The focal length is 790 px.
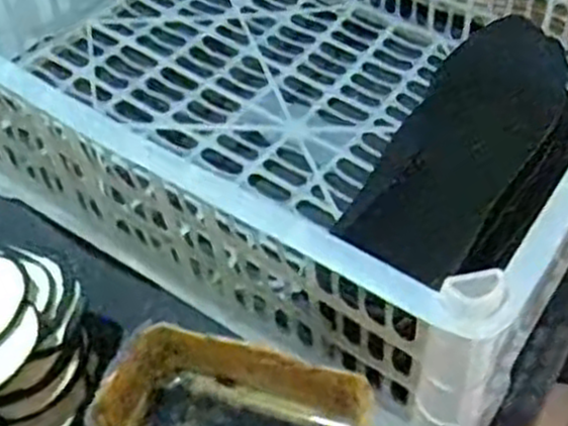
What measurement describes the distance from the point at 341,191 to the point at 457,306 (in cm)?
23.1

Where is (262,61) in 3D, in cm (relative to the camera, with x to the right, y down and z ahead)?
(-1.6, -11.9, 61.6)

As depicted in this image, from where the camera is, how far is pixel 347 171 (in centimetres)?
53.9

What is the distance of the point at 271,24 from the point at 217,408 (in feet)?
1.087

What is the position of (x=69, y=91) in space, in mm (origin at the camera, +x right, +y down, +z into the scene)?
(-155, -90, 594)

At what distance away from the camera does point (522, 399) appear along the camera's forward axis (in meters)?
0.438

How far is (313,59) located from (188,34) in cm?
10.4

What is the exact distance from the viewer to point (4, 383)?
0.395 m

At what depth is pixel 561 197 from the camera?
342 mm

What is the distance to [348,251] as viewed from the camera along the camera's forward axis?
33.4 centimetres

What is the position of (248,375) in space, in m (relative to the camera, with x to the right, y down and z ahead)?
(-0.017, 0.084, 0.421)

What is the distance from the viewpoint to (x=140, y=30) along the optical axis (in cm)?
63.9

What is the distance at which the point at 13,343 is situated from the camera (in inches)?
15.80

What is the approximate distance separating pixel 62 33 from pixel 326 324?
1.159 ft

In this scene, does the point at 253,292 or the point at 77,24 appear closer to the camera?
the point at 253,292

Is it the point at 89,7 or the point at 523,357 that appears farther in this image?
the point at 89,7

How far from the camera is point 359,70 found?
1.977ft

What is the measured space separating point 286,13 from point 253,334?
296 millimetres

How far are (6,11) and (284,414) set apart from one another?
352 mm

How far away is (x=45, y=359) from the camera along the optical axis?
0.411m
